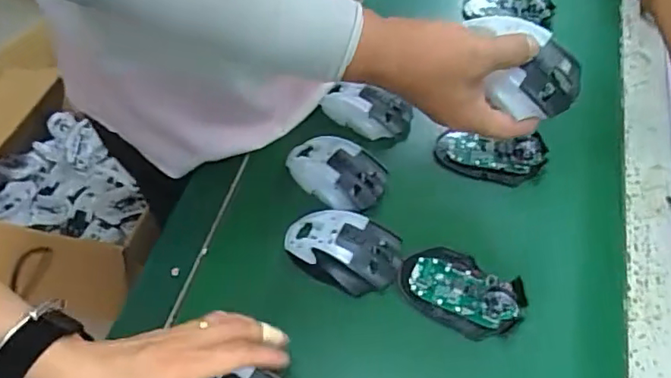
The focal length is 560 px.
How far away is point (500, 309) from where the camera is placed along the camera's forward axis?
1.648 ft

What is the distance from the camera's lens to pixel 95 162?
4.001 feet

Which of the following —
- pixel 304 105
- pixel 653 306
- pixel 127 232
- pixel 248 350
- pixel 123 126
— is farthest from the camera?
pixel 127 232

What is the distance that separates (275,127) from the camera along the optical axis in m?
0.657

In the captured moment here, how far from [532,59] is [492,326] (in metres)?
0.235

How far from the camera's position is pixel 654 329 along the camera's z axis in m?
0.499

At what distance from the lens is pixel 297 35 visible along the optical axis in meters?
0.370

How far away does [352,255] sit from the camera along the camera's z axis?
0.524 meters

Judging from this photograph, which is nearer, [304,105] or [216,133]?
[216,133]

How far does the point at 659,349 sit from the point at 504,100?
25.8cm

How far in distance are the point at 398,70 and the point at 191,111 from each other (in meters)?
0.246

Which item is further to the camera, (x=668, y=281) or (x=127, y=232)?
(x=127, y=232)

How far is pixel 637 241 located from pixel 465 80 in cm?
28.2

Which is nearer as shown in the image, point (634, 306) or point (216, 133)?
point (634, 306)

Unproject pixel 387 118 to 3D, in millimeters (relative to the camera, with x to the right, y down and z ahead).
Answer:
(59, -80, 639)

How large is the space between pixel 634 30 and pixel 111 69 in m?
0.642

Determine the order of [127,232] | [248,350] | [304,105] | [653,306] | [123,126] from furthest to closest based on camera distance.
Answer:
[127,232], [304,105], [123,126], [653,306], [248,350]

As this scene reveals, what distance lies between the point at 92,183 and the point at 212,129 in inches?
29.16

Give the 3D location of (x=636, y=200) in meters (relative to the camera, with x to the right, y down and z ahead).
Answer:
(0.311, 0.011, 0.582)

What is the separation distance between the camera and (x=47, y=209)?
3.986ft

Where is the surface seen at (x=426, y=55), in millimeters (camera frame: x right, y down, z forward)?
(62, -91, 383)

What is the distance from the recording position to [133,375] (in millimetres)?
359

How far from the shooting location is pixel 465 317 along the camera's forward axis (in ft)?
1.678
